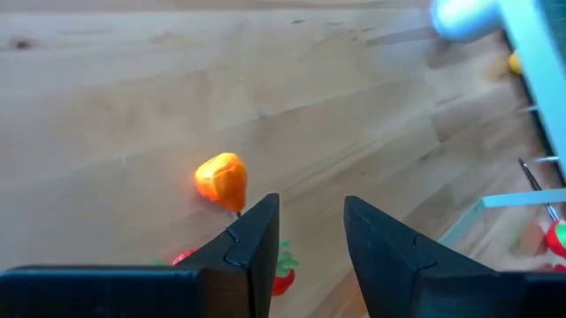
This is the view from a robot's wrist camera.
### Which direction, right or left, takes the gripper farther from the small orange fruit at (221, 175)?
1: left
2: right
2

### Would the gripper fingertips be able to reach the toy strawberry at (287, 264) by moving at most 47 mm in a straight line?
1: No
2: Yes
1

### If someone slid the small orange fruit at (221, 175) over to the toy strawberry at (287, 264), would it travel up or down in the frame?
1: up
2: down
2

